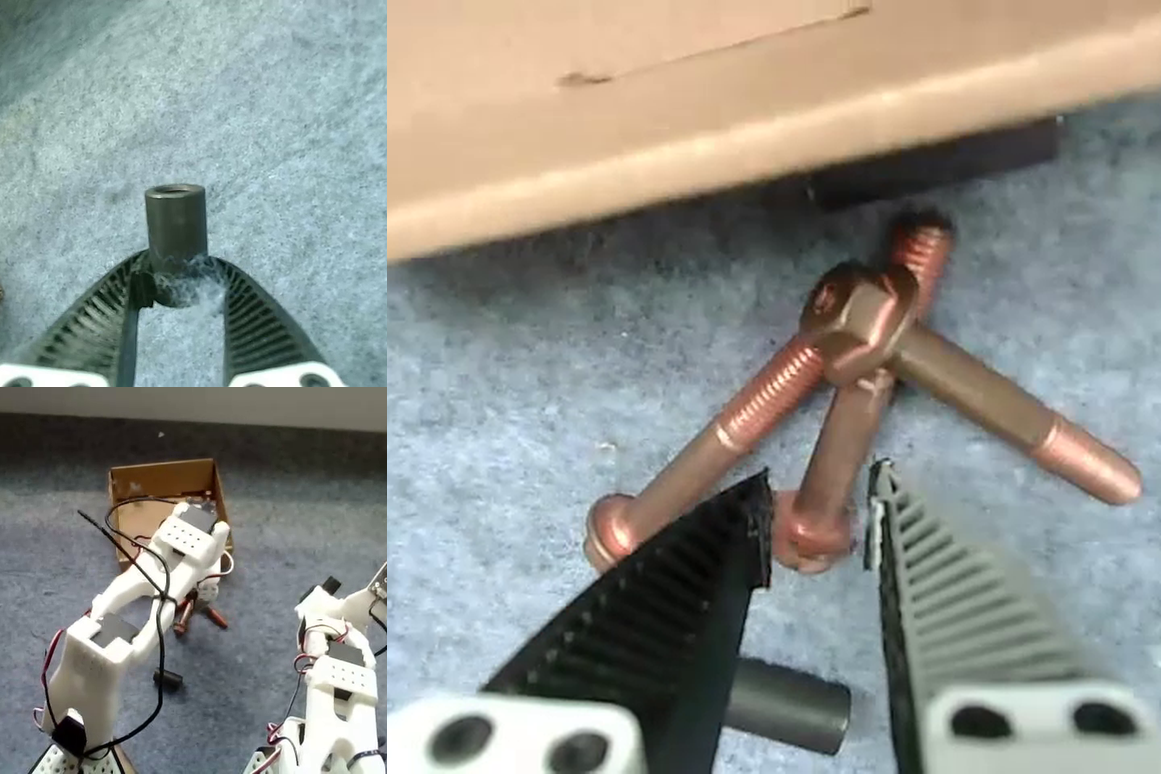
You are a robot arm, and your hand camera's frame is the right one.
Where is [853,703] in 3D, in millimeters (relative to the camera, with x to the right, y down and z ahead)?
(21, 84, 193)

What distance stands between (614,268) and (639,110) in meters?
0.052

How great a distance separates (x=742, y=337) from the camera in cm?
13.3

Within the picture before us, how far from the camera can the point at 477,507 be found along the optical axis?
170 mm

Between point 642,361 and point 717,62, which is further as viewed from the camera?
point 642,361

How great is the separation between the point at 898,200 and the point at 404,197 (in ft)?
0.230

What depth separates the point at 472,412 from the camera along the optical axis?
0.154m

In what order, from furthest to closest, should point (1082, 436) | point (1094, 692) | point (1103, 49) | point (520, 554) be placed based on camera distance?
1. point (520, 554)
2. point (1082, 436)
3. point (1094, 692)
4. point (1103, 49)

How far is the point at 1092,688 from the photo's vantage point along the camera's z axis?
0.075 meters

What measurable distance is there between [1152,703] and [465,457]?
172mm

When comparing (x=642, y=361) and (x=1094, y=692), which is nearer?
(x=1094, y=692)

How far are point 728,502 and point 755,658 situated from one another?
0.276ft

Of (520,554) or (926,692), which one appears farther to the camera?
(520,554)

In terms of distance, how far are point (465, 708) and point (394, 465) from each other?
0.106m

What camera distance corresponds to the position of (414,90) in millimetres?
114

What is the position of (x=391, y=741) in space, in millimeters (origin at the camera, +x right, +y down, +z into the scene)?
(-38, 35, 73)

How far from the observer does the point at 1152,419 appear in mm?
130

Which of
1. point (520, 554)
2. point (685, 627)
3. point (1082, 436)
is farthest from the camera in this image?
point (520, 554)

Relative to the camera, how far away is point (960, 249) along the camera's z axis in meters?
0.117

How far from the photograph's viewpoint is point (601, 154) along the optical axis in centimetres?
6.6

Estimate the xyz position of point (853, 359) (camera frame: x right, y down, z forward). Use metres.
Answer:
(0.013, -0.005, 0.118)

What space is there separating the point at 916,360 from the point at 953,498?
0.042m

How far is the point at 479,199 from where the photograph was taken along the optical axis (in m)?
0.068
